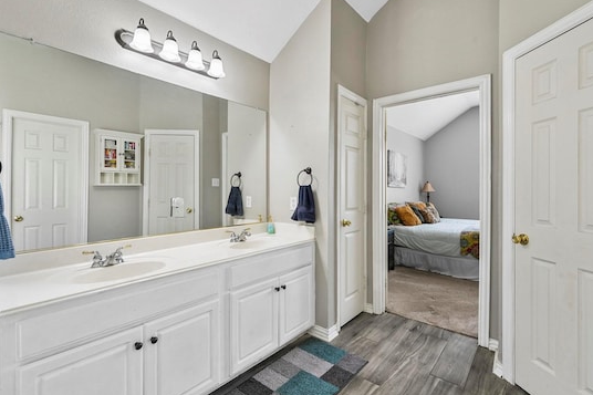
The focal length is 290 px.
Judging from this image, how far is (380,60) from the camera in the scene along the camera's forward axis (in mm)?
2773

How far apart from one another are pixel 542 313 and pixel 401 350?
99cm

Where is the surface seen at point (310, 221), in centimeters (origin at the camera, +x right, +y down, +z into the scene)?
(11, 20, 239)

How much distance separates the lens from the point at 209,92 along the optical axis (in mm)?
2270

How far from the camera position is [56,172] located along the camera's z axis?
5.14 feet

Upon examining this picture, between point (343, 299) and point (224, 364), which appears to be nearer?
point (224, 364)

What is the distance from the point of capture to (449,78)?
2.38 metres

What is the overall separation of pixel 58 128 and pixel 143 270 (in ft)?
2.93

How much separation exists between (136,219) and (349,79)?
80.1 inches

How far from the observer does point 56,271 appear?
1.50 meters

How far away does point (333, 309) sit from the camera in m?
2.46

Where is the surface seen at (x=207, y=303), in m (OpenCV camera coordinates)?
(-0.50, 0.59, 1.65)

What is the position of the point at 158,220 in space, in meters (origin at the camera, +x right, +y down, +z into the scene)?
(-0.93, 0.15, 1.98)

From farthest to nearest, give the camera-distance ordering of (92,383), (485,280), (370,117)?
(370,117), (485,280), (92,383)

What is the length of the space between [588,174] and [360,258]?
1.77m

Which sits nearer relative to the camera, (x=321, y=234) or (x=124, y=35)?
(x=124, y=35)

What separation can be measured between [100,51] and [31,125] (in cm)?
57

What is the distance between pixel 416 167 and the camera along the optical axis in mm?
6580

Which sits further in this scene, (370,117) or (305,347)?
(370,117)

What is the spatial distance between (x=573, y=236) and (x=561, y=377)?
0.77 meters

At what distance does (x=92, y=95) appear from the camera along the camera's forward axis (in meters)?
1.69

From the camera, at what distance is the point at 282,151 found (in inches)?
103

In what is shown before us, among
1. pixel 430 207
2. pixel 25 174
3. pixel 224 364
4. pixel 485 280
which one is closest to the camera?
pixel 25 174
